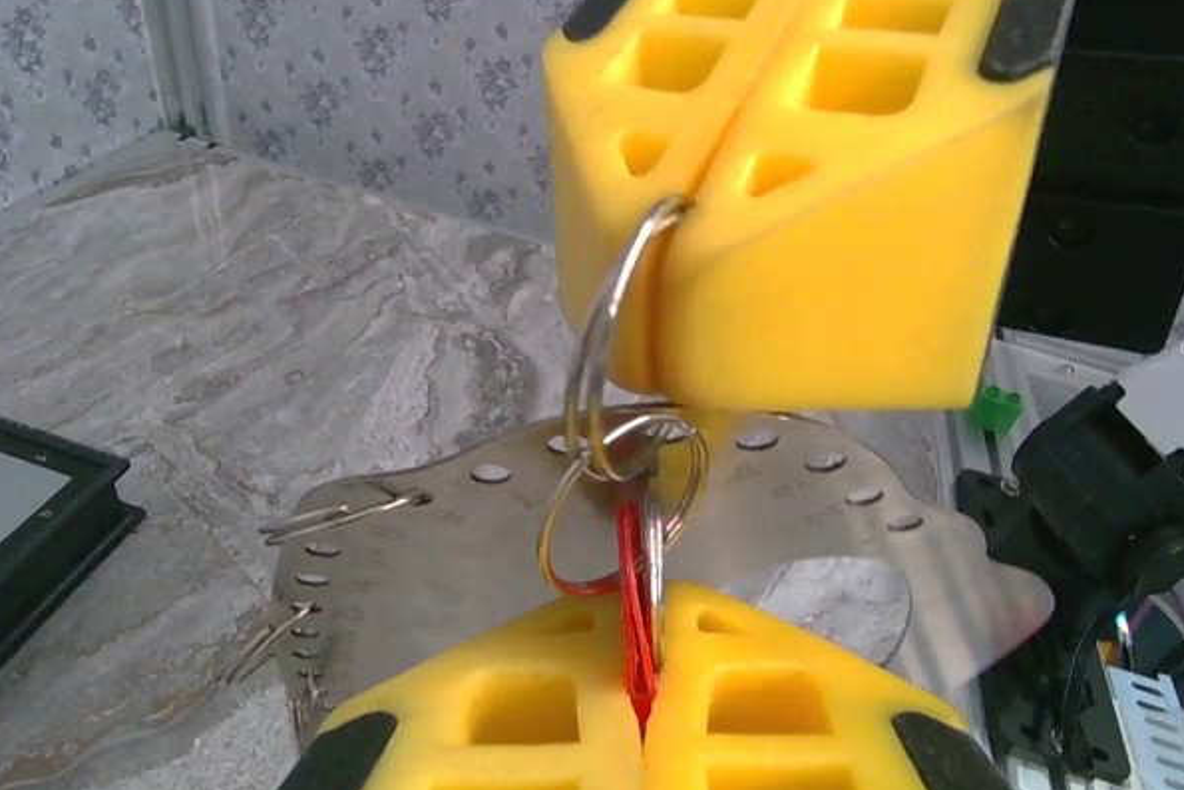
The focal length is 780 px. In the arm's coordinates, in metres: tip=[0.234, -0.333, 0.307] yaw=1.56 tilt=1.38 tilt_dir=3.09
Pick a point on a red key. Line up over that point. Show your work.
Red key: at (633, 609)
Spot straight below the gripper: (639, 635)
Gap right in the image: about -0.004 m
Gap up in the image: about -0.008 m (measured parallel to the ground, though from here the point appears above the landing spot)
Image right, in the arm's axes = (cos(yaw), sin(yaw)) = (cos(1.56), sin(1.56)) = (0.011, 1.000)
Image up, in the arm's axes = (-sin(yaw), cos(yaw)) = (-1.000, 0.011)
Move = gap right * image right + gap up * image up = -0.004 * (0.011, 1.000) + (-0.008) * (-1.000, 0.011) = (0.008, -0.004) m
New position = tip + move = (0.234, -0.333) + (0.008, -0.004) = (0.242, -0.337) m
Length of the move = sqrt(0.008^2 + (-0.004)^2) = 0.009 m
Already lined up (within 0.02 m)? 0.009 < 0.02, so yes
